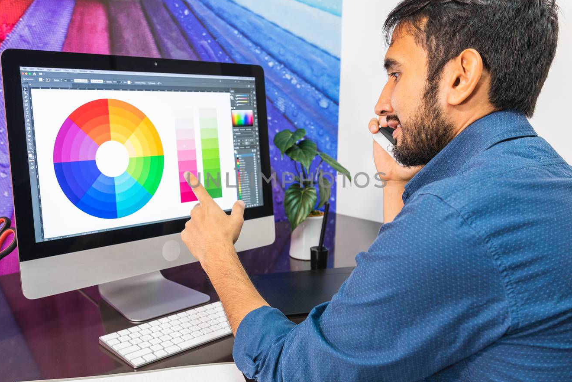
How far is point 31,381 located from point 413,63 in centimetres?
78

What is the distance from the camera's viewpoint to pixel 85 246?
2.89 feet

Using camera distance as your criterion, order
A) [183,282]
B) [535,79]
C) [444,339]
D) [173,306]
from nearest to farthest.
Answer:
1. [444,339]
2. [535,79]
3. [173,306]
4. [183,282]

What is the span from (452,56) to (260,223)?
1.90 feet

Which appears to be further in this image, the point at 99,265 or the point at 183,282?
the point at 183,282

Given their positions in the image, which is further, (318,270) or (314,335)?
(318,270)

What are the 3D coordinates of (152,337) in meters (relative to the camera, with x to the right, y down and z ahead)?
(-0.23, 0.25, 0.83)

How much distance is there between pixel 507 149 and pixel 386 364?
35 cm

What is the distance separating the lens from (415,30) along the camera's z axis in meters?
0.83

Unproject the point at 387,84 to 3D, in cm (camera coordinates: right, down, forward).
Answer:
(19, -20, 92)

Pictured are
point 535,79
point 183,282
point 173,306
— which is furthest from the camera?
point 183,282

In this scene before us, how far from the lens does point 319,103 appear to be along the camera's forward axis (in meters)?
1.74

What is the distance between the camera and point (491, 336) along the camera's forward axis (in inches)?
22.8

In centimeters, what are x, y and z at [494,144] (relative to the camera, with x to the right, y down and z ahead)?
(32, -7, 73)

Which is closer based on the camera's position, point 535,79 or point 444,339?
point 444,339

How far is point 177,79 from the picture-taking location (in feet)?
3.27

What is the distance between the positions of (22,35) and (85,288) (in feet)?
1.97

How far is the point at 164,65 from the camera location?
97 cm

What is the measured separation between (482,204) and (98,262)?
26.7 inches

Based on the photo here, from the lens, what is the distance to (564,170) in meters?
0.70

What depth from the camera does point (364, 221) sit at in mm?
1755

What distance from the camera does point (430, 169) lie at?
804 mm

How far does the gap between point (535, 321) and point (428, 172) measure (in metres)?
0.30
